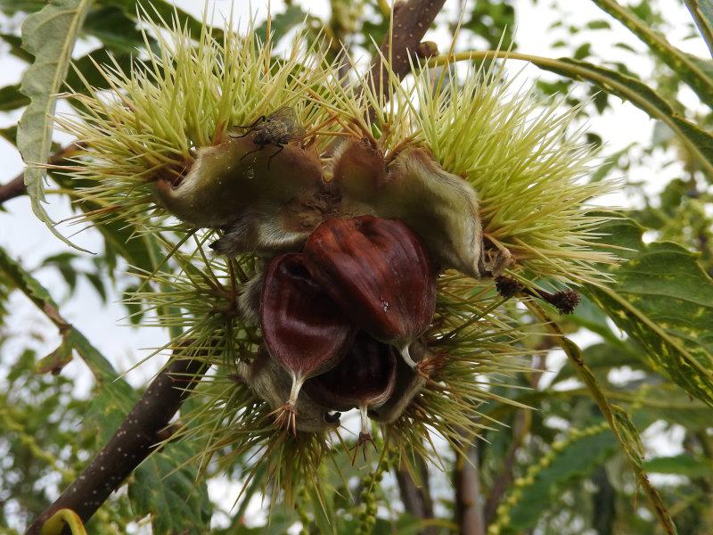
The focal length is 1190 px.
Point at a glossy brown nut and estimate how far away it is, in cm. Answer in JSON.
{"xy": [375, 275], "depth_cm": 21.0}
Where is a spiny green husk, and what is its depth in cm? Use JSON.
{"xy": [400, 126], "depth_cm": 22.3}
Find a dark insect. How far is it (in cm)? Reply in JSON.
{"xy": [274, 131], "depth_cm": 21.0}
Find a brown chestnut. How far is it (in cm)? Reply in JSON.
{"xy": [299, 326], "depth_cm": 21.4}
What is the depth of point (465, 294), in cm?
23.7
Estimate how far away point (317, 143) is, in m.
0.229
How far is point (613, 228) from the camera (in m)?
0.265
